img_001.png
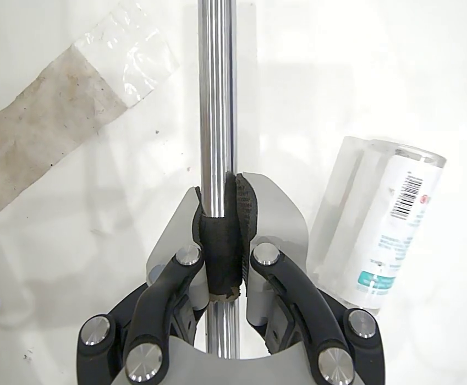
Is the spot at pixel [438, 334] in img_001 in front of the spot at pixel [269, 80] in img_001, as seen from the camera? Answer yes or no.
no
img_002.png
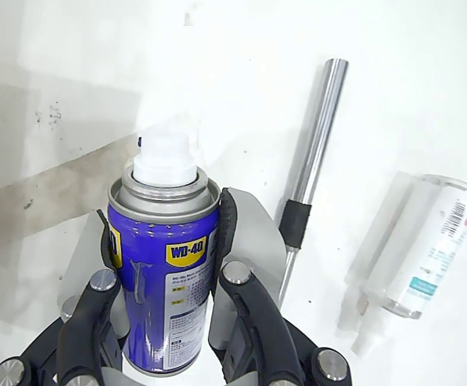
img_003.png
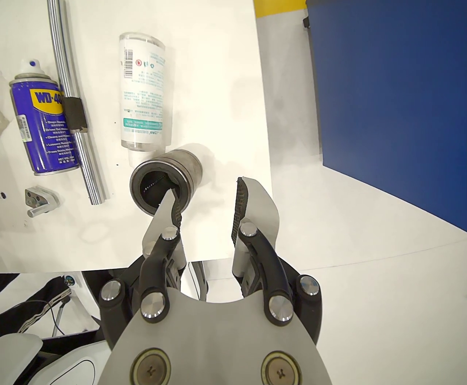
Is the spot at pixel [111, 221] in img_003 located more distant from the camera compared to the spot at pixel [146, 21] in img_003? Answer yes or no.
yes
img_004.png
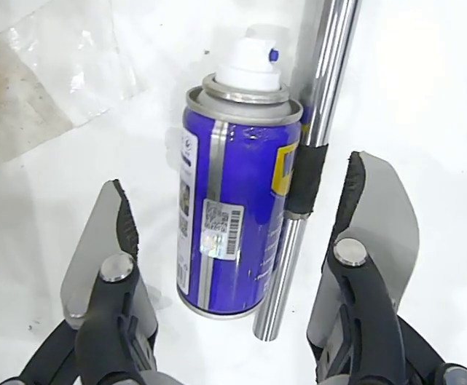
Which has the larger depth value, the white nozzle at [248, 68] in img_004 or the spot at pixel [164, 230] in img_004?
the spot at pixel [164, 230] in img_004
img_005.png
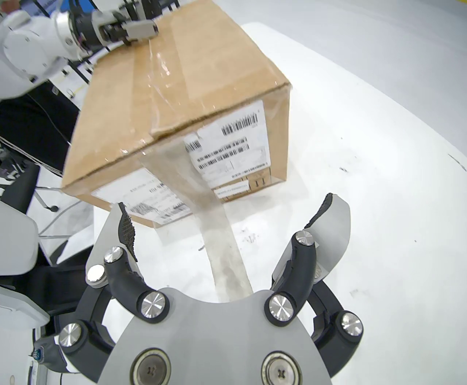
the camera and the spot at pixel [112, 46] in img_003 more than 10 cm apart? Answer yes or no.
yes
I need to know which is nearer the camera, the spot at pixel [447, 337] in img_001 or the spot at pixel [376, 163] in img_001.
the spot at pixel [376, 163] in img_001
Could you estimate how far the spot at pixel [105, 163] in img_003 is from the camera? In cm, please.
21.3 cm
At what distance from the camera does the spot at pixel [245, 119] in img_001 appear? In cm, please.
15.9 cm
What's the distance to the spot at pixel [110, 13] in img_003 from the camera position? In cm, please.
16.1 cm
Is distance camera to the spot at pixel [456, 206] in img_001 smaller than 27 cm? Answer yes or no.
yes
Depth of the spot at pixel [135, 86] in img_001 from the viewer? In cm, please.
15.8 cm
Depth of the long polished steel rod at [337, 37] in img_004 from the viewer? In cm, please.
12.4 cm
